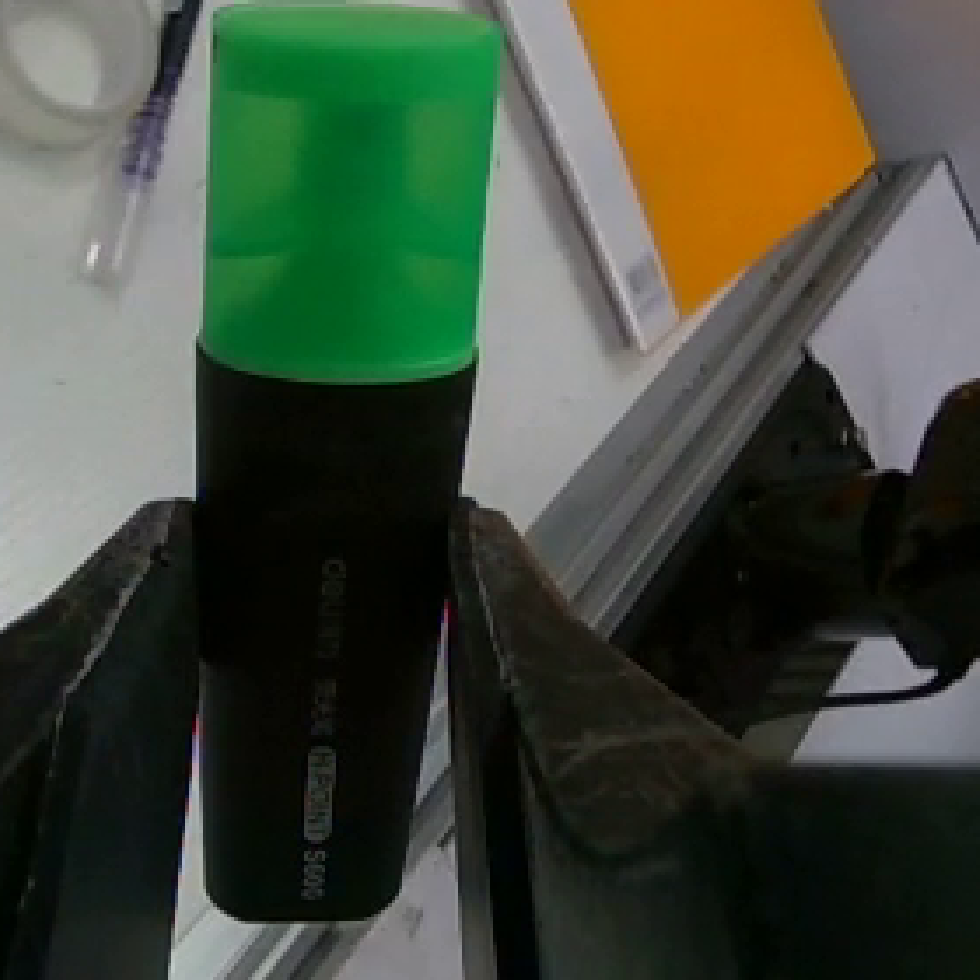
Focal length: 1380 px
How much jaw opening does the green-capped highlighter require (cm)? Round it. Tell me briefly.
Side to side, the width of the green-capped highlighter is about 3 cm.

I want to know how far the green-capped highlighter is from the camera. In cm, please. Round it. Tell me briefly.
The distance from the camera to the green-capped highlighter is 12 cm.

